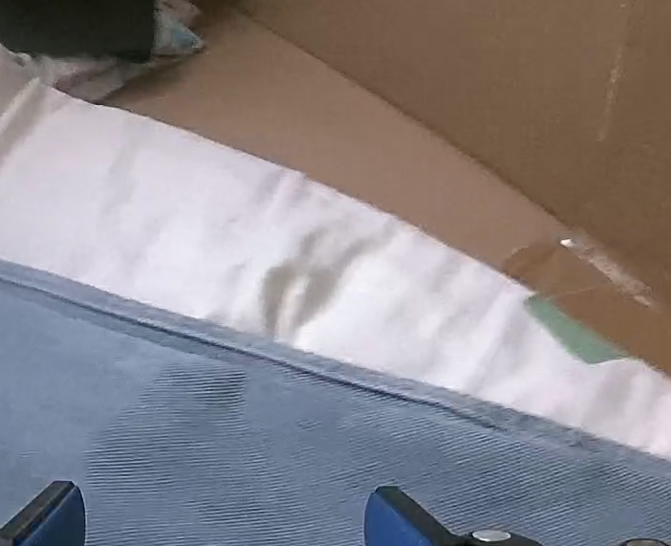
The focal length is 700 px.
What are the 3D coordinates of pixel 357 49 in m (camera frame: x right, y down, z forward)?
(0.014, -0.122, 0.379)

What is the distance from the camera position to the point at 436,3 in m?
0.315

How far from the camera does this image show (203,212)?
0.284 meters

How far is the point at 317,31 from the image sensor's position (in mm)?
403

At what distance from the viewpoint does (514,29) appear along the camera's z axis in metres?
0.282

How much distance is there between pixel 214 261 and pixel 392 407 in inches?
3.71

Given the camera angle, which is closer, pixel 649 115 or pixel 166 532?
pixel 166 532

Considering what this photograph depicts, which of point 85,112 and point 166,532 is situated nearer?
point 166,532

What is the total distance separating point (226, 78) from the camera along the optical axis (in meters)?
0.406

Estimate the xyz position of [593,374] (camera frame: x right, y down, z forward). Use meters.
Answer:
(0.092, 0.034, 0.242)

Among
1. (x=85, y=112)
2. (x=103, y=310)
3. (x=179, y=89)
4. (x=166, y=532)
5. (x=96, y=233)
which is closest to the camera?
(x=166, y=532)

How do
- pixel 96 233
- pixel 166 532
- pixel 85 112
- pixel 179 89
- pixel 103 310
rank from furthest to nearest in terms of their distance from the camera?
pixel 179 89
pixel 85 112
pixel 96 233
pixel 103 310
pixel 166 532

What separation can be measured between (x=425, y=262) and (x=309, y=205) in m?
0.051

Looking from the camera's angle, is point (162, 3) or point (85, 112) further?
point (162, 3)

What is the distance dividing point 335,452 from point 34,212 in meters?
0.181

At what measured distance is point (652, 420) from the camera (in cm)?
22.9

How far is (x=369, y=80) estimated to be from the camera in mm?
382

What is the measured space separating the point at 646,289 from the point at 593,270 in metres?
0.025

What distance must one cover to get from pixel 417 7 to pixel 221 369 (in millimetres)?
201

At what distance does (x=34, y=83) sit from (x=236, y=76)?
116mm

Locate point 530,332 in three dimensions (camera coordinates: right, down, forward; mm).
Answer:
(71, 20, 254)

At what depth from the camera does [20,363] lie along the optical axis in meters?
0.244

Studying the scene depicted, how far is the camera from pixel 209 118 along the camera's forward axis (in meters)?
0.378
